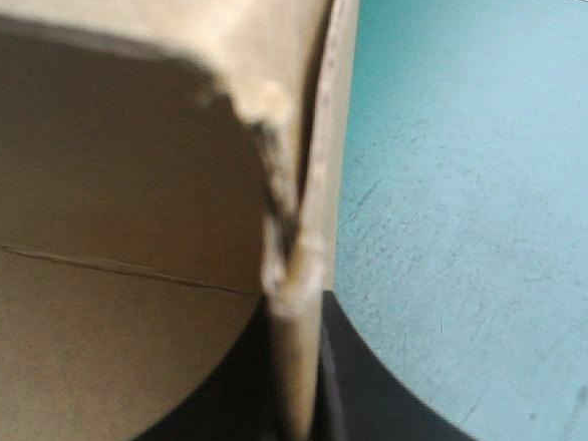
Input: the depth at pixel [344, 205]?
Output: About 39.1 cm from the camera.
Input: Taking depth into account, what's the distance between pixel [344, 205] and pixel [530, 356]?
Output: That's roughly 16.4 cm.
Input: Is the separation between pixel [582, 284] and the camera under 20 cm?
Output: no
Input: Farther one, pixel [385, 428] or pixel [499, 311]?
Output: Pixel [499, 311] is further.
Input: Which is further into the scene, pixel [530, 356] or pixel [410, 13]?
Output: It's pixel [410, 13].
